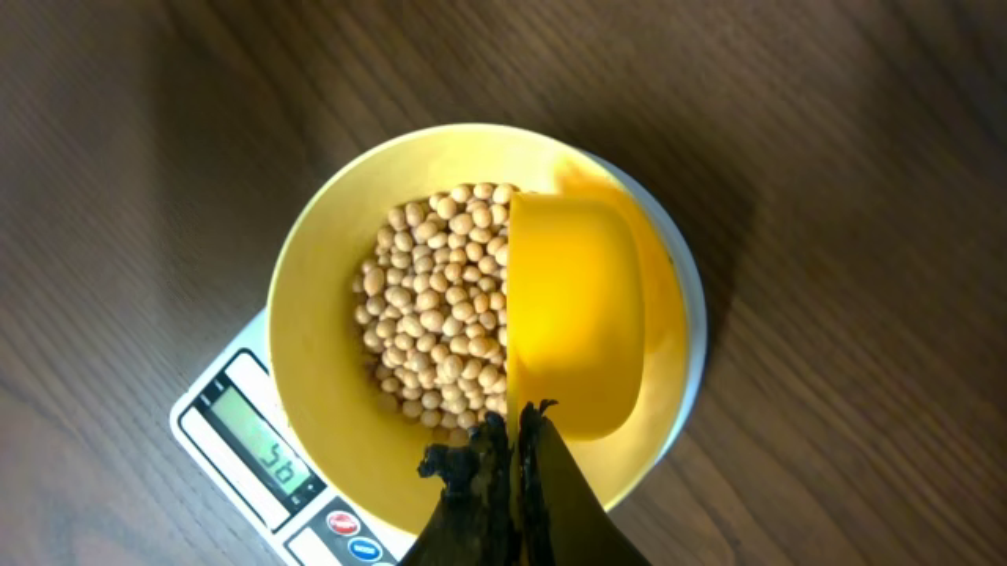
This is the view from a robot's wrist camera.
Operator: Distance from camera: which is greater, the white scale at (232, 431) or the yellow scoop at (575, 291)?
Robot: the white scale
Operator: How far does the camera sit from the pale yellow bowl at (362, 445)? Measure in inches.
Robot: about 6.4 in
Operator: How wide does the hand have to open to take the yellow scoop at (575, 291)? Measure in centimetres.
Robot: about 3.2 cm
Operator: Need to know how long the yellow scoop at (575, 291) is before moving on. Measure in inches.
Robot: about 2.3 in
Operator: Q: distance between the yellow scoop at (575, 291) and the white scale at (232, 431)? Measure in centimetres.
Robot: about 18.3 cm
